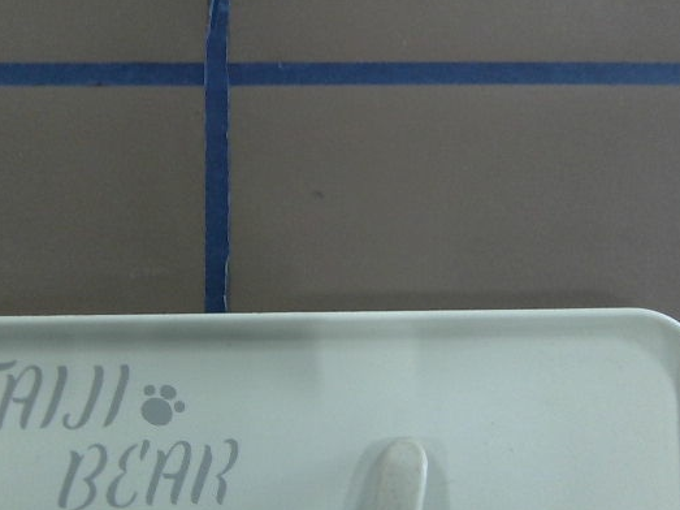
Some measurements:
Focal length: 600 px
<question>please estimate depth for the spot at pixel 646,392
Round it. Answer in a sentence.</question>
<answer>It's about 0.25 m away.</answer>
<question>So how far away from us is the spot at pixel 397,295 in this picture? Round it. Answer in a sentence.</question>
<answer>I'd estimate 0.24 m.</answer>
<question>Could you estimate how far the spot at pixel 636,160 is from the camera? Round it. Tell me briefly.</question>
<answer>0.26 m.</answer>
